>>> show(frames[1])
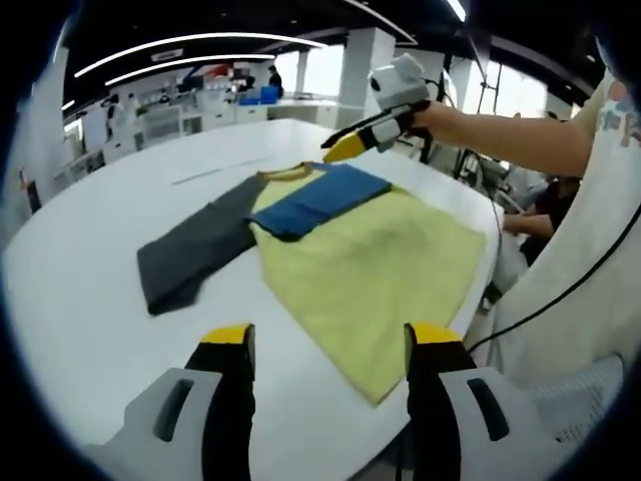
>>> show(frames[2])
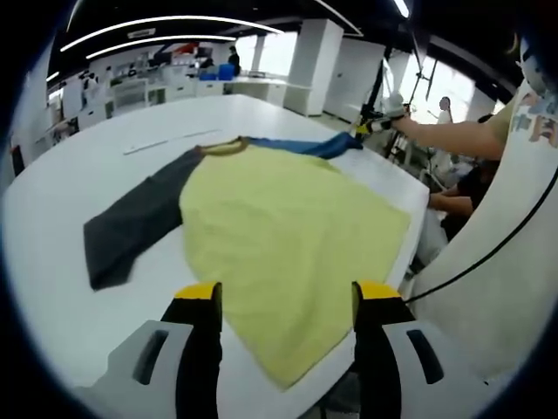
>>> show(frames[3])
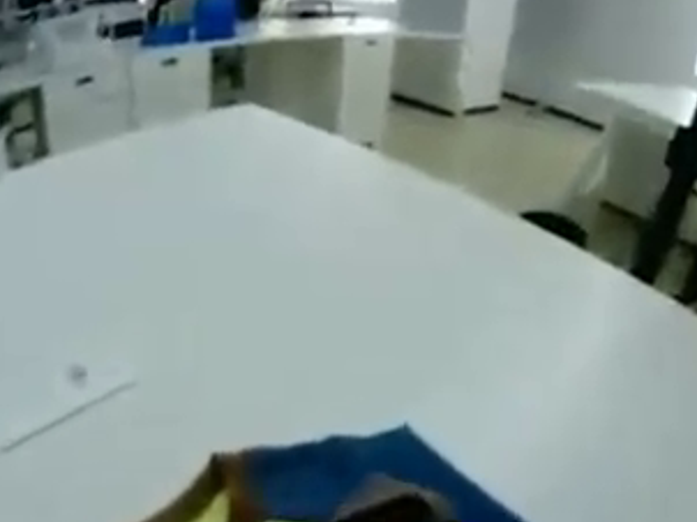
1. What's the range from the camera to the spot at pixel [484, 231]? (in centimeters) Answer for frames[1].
37.2 cm
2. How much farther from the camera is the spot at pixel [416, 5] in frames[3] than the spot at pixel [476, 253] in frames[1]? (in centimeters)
361.7 cm
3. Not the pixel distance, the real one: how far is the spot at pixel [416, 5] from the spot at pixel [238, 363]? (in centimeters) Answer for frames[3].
433.0 cm
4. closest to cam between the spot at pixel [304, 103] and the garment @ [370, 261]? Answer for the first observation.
the garment @ [370, 261]
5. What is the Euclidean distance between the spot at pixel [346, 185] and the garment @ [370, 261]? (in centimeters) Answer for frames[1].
20.6 cm
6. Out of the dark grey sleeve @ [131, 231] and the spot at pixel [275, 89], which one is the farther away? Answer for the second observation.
the spot at pixel [275, 89]
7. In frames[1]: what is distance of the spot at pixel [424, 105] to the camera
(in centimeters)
22.3 cm
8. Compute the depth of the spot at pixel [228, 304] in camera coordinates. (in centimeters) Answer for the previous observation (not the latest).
16.3 cm
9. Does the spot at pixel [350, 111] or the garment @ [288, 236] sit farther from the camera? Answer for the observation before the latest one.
the spot at pixel [350, 111]
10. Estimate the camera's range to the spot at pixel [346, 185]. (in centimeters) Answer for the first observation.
42.3 cm
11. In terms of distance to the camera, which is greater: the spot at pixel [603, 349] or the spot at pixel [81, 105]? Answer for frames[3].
the spot at pixel [81, 105]
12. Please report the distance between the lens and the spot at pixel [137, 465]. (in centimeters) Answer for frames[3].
25.7 cm
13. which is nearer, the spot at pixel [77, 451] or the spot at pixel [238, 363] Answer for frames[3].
the spot at pixel [77, 451]
